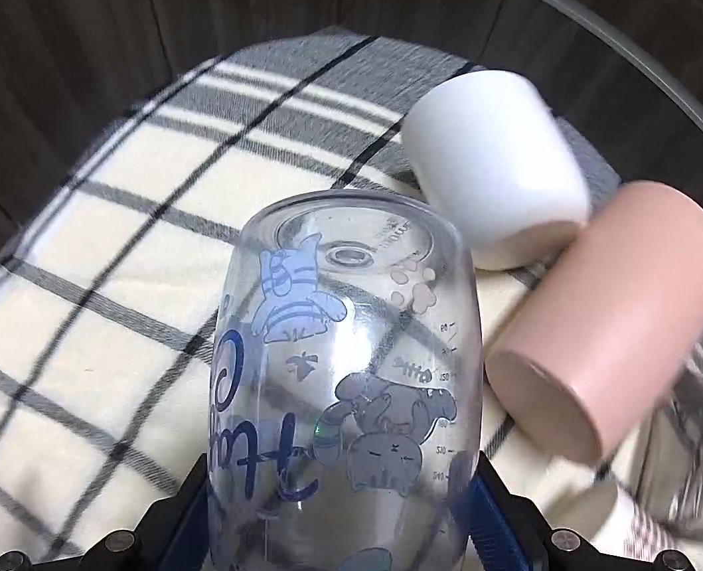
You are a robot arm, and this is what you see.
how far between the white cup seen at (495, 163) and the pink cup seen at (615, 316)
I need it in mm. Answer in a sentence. The real-world distance between the white cup seen at (495, 163) and the pink cup seen at (615, 316) is approximately 66 millimetres.
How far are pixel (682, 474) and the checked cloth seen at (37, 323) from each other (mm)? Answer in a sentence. The actual distance between pixel (682, 474) and the checked cloth seen at (37, 323) is close to 323 millimetres.
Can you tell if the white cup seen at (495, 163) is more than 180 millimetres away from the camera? no
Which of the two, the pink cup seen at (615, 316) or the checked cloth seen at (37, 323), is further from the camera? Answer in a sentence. Comparing how far the pink cup seen at (615, 316) and the checked cloth seen at (37, 323) are from the camera, the farther is the checked cloth.
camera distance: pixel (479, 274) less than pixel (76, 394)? no
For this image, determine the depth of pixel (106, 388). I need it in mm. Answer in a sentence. The scene depth at pixel (106, 388) is 141 millimetres.
